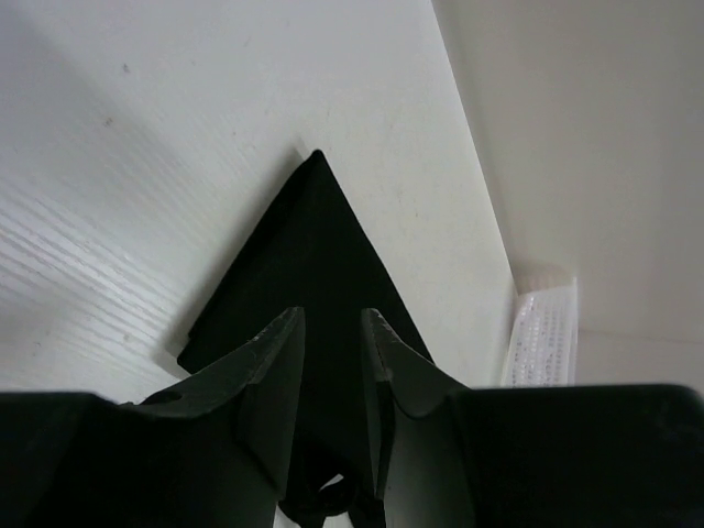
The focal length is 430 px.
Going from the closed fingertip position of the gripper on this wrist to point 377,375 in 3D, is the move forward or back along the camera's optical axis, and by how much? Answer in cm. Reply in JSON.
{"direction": "back", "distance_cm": 6.3}

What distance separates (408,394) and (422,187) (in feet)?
1.243

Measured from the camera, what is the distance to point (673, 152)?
1.743ft

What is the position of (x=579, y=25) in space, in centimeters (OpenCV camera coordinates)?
(25.0, -25.9, 45.0)

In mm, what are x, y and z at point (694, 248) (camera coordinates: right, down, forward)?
(534, -34, 645)

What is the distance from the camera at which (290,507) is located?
0.266 meters

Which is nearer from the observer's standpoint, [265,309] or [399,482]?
[399,482]

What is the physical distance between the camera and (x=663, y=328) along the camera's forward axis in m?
0.843

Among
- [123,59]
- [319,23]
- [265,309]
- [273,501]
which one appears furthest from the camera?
[319,23]

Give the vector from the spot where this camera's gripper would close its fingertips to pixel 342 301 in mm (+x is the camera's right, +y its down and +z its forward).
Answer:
(4, 7, 163)

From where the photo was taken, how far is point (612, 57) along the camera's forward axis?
46.5cm

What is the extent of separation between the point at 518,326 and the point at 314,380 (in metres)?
0.624

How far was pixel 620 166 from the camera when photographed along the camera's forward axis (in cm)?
57.4

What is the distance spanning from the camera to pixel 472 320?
597 millimetres

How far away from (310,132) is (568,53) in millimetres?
374

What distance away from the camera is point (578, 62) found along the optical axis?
482 millimetres

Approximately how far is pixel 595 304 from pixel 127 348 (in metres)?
0.905

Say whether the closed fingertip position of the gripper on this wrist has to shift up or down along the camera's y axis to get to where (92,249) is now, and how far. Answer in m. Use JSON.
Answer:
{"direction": "up", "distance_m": 0.025}

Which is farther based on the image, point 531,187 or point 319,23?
point 531,187

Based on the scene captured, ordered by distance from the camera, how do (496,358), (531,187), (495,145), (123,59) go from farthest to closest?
(496,358) > (531,187) > (495,145) > (123,59)

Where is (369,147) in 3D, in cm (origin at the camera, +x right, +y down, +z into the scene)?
(2.0, -9.7, 33.9)

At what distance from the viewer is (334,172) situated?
30.1 centimetres

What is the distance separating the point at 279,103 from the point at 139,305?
0.462ft

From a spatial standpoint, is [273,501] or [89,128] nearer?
[273,501]

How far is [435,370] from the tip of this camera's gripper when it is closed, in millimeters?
65

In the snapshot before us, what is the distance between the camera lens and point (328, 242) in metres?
0.294

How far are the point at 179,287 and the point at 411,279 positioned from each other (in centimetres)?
26.2
